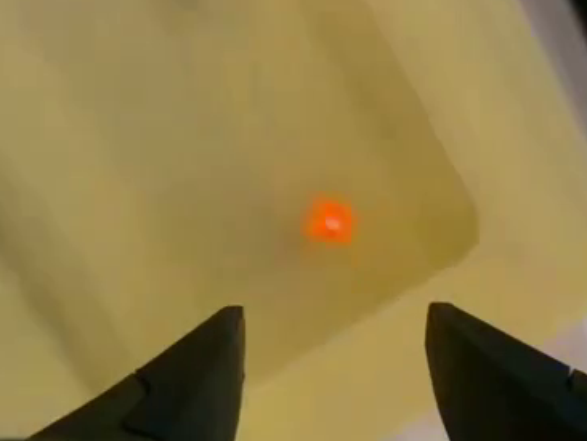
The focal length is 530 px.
Q: What's the actual width across the tiny orange cube at [329, 222]?
A: 1.8 cm.
Q: What's the depth to the tiny orange cube at [329, 222]?
1. 21.3 cm
2. 41.0 cm
A: 1
